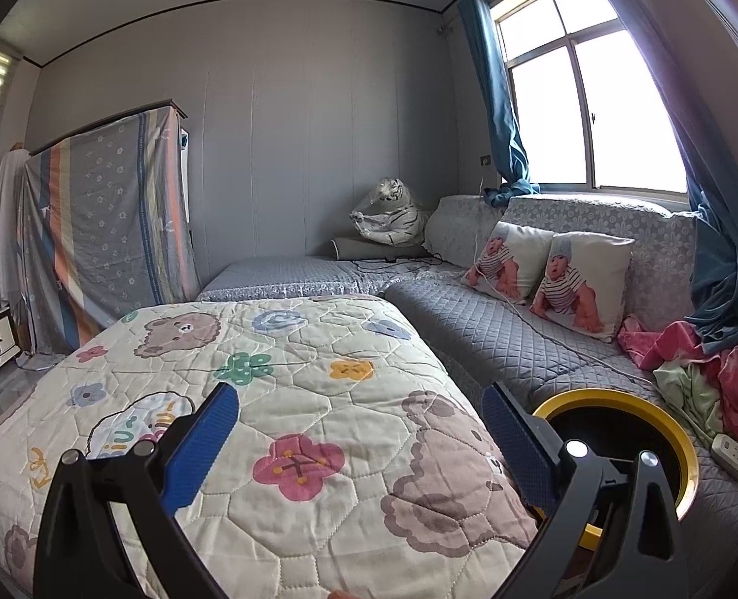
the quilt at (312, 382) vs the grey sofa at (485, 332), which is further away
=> The grey sofa
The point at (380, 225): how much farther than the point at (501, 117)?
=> About 0.58m
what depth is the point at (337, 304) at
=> About 0.67m
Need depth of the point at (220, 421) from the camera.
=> About 0.10m
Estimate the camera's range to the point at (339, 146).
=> About 2.18m
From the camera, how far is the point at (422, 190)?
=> About 2.46m
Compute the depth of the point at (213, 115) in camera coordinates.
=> About 1.82m
